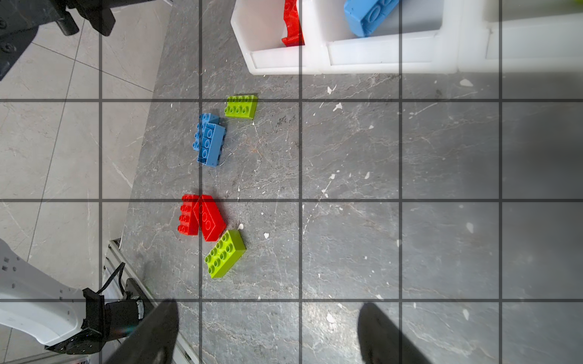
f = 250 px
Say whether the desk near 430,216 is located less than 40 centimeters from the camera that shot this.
yes
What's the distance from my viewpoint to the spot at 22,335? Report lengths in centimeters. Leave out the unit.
59.2
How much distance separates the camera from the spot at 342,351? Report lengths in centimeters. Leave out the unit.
24.3
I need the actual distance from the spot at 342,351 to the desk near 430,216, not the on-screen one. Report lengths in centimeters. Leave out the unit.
13.9
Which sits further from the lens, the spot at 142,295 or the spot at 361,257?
spot at 142,295
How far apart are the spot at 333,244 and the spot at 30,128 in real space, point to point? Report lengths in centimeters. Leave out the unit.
75.4
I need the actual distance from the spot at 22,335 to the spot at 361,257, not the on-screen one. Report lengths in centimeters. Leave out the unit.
87.4
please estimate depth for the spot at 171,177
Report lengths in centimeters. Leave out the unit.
51.4
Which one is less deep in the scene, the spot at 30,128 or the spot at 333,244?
spot at 333,244
